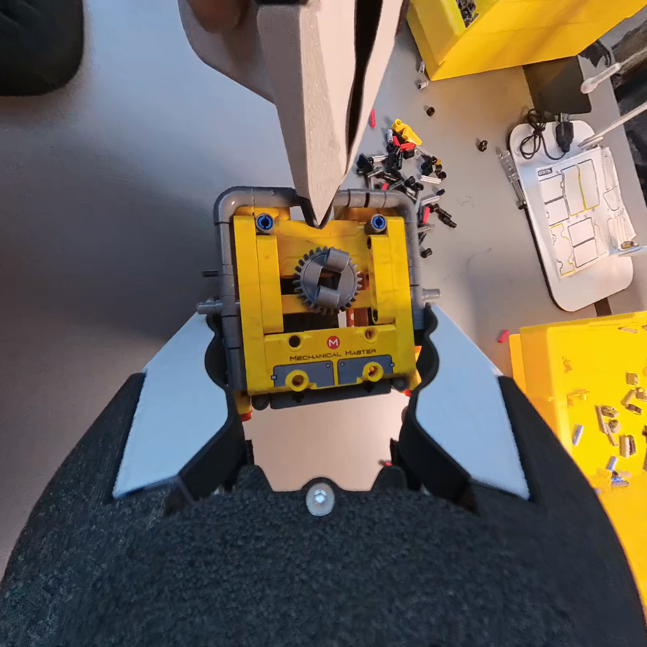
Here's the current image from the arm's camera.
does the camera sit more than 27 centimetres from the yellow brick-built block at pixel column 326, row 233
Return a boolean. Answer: false
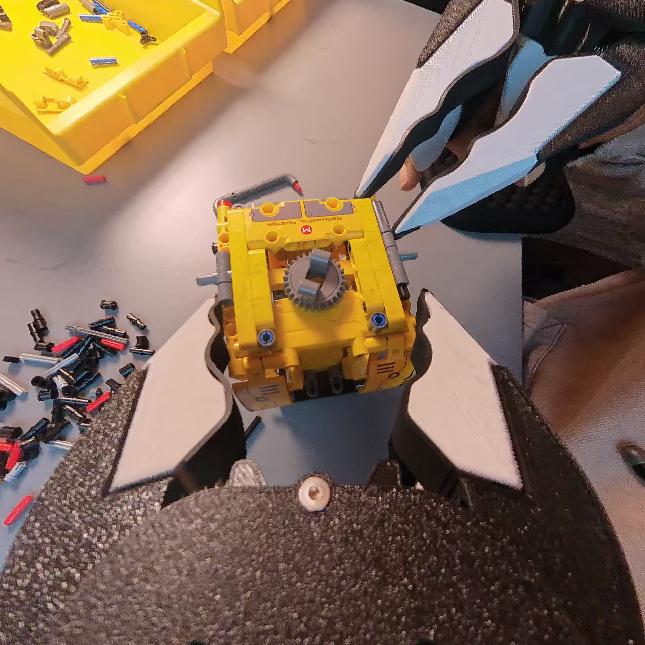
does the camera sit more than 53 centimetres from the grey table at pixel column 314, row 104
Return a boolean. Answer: false
